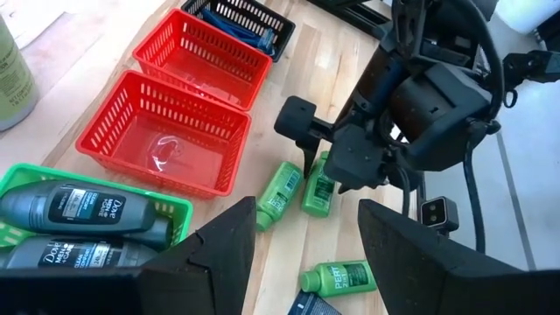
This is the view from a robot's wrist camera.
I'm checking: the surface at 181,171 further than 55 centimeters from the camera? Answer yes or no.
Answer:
No.
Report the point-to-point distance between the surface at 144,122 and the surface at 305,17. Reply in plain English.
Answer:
Around 41 centimeters.
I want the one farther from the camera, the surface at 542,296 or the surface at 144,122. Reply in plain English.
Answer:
My answer is the surface at 144,122.
